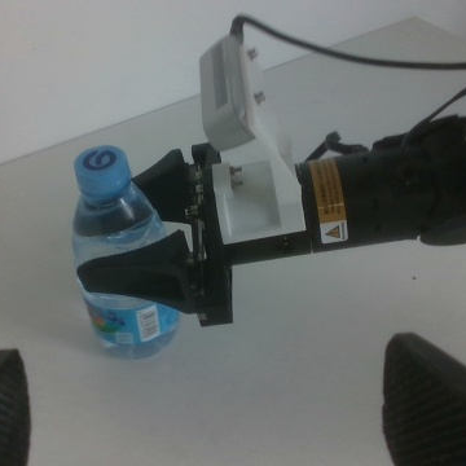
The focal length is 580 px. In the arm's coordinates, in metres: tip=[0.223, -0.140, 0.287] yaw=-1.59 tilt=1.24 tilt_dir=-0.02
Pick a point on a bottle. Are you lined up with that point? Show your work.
Bottle: at (111, 228)
Spot straight below the gripper: below the picture
Offset right in the picture ≈ -0.053 m
Offset up in the picture ≈ 0.191 m
Picture right, in the arm's axes = (cos(yaw), sin(yaw)) = (cos(-1.59), sin(-1.59)) = (-0.019, -1.000)
Picture up, in the arm's axes = (-sin(yaw), cos(yaw)) = (1.000, -0.019)
Move = offset right × picture right + offset up × picture up = -0.053 × (-0.019, -1.000) + 0.191 × (1.000, -0.019) = (0.192, 0.049) m
New position = tip + move = (0.223, -0.140) + (0.192, 0.049) = (0.415, -0.091) m
Distance to move = √(0.192² + 0.049²) = 0.198 m
Lined up (within 0.02 m)? 0.198 ≥ 0.02, so no
